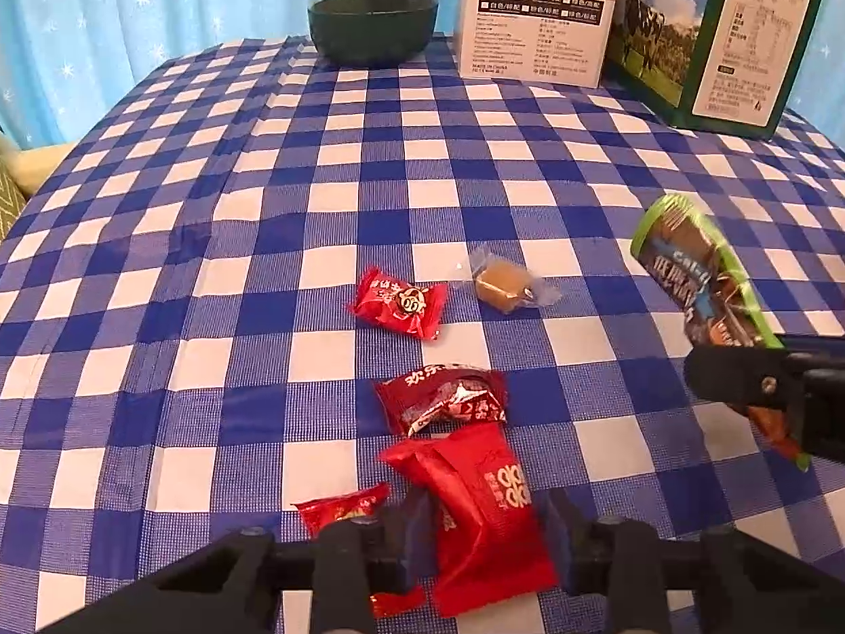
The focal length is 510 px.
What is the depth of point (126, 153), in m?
0.292
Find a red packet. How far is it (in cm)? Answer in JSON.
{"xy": [487, 523], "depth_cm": 13.9}
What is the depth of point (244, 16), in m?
0.589
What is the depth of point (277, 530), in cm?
15.9
